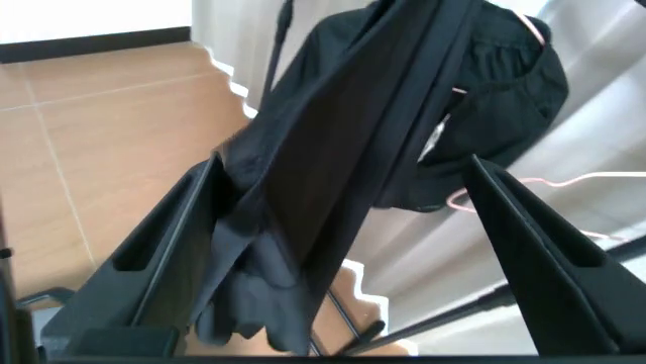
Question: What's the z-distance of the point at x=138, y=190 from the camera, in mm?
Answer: Around 1302 mm.

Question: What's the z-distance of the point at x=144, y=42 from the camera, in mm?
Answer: Around 1617 mm.

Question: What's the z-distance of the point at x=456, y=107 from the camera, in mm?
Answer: Around 538 mm.

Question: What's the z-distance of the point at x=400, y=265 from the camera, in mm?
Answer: Around 1077 mm.

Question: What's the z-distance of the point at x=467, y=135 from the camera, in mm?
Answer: Around 572 mm.

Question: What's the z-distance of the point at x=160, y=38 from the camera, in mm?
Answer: Around 1650 mm.

